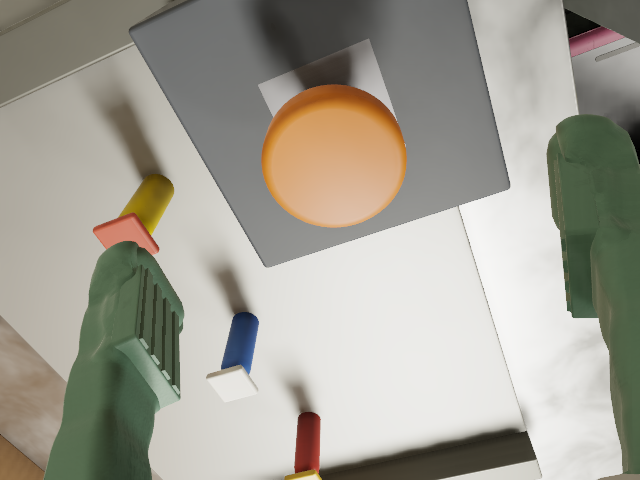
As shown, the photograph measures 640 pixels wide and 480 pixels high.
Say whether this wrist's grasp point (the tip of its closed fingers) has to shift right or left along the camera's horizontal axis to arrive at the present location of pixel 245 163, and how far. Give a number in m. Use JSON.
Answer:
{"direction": "left", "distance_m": 0.038}

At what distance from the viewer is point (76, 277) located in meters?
0.362

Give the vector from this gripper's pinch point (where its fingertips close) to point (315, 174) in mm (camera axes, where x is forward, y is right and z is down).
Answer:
(33, -8, -18)

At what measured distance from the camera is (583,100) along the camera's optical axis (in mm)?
973

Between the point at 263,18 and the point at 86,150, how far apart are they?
0.171m

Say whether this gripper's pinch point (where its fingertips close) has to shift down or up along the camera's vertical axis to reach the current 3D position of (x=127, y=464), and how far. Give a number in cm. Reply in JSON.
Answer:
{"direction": "down", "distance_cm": 4.2}

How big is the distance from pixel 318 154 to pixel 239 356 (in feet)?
0.692

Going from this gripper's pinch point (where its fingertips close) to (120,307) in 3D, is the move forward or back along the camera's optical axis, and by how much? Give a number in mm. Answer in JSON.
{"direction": "back", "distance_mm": 18}

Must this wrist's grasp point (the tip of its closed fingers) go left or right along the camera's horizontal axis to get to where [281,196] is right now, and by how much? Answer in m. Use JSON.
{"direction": "left", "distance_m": 0.020}

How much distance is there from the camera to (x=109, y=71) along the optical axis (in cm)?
28.2

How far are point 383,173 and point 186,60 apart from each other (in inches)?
3.58

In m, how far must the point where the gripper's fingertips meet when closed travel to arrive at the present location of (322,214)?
0.042

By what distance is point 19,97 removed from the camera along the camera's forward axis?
10.39 inches

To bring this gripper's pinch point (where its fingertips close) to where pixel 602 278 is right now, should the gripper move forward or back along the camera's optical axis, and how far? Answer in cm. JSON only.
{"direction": "back", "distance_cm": 5.2}

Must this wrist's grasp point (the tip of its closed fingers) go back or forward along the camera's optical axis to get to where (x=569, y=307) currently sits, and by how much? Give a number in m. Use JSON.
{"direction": "back", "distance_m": 0.035}

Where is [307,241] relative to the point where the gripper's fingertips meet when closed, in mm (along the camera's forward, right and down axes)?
(106, -12, 4)

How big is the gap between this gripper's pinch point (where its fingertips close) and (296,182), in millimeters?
41

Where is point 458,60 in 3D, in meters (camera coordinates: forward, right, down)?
(0.195, 0.052, -0.068)

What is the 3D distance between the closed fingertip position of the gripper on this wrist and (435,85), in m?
0.094

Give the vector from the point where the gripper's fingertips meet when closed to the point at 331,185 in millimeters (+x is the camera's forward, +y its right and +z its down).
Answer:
(35, -3, -15)
